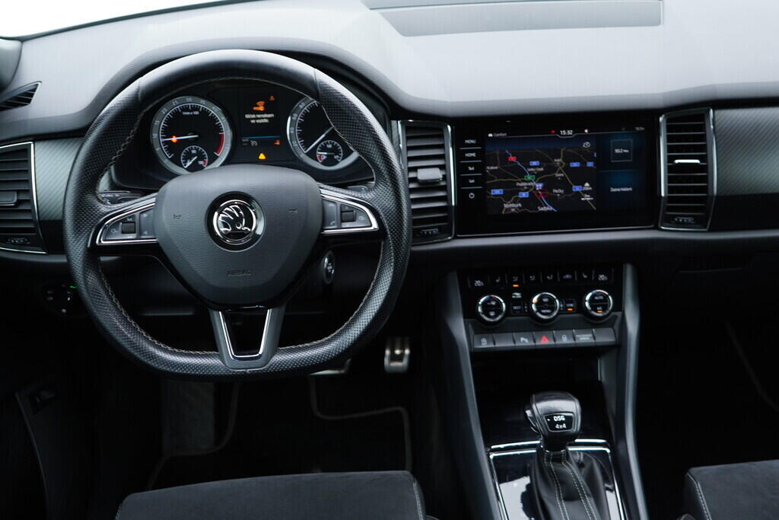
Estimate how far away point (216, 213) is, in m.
0.80
